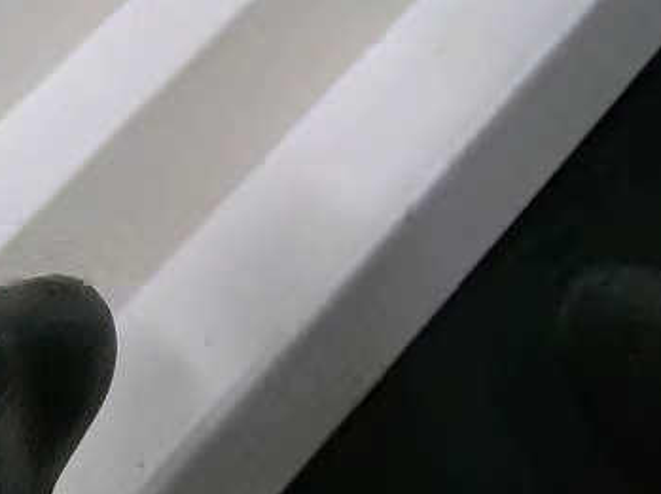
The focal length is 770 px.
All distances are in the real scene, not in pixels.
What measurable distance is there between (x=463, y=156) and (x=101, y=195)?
0.064 metres

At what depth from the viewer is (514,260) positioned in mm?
141

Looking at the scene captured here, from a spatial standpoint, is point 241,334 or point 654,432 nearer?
point 654,432

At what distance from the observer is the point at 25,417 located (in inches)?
2.83

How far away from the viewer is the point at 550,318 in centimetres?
13.1

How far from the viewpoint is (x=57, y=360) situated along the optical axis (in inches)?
3.25

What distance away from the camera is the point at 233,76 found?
143mm

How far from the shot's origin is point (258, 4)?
145mm

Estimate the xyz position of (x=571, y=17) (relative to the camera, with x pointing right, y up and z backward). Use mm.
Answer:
(39, 37, -129)

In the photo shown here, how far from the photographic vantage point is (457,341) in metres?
0.134

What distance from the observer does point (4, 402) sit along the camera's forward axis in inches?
2.70

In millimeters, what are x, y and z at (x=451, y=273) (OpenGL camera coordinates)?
(20, -5, -134)

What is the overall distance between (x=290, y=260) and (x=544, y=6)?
61 millimetres

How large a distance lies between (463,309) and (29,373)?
0.082 metres

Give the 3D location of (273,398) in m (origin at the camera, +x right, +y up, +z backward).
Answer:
(-0.008, -0.022, -0.111)

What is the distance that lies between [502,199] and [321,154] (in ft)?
0.105

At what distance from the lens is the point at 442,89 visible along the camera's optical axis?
0.131 m

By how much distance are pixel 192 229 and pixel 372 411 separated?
4.6 cm

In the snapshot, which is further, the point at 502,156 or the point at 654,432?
the point at 502,156

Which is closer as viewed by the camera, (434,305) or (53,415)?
(53,415)

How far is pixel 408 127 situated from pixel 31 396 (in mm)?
78
